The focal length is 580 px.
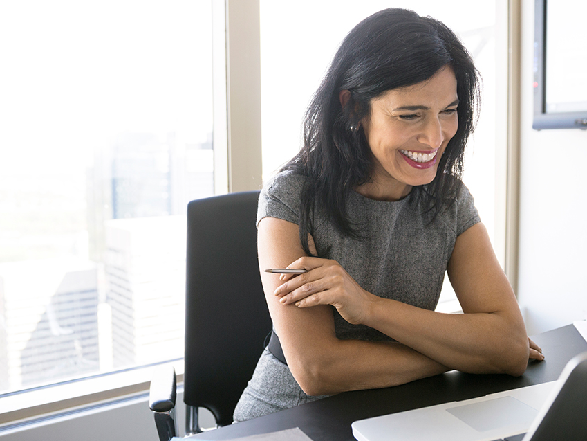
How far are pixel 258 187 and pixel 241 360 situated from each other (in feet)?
3.03

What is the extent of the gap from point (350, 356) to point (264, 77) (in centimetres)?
142

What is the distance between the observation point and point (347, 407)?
3.10 ft

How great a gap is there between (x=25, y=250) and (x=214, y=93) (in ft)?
2.71

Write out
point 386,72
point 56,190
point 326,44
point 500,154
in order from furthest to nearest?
point 500,154 > point 326,44 > point 56,190 > point 386,72

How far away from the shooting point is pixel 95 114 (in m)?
1.91

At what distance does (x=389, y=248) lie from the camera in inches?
51.9

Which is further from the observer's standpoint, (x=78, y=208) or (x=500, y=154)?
(x=500, y=154)

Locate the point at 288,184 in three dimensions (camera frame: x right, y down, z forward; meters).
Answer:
(-0.01, -0.08, 1.27)

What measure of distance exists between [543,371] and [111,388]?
1386mm

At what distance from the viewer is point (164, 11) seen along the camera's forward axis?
2.02 meters

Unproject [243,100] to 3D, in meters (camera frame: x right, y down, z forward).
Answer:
(-0.18, -0.43, 2.10)

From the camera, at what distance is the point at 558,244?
2.64 metres

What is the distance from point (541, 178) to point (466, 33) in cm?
81

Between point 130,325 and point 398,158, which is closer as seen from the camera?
point 398,158

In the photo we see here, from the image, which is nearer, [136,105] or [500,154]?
[136,105]

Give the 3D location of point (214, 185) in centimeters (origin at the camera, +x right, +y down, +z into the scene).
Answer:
(-29, -13, 215)

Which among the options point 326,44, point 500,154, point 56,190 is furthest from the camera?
point 500,154

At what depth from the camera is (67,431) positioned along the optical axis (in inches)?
71.2

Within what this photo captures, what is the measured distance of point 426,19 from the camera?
125 cm

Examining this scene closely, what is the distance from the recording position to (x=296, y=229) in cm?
121

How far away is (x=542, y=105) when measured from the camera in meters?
2.57

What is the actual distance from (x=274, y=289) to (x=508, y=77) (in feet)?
6.96
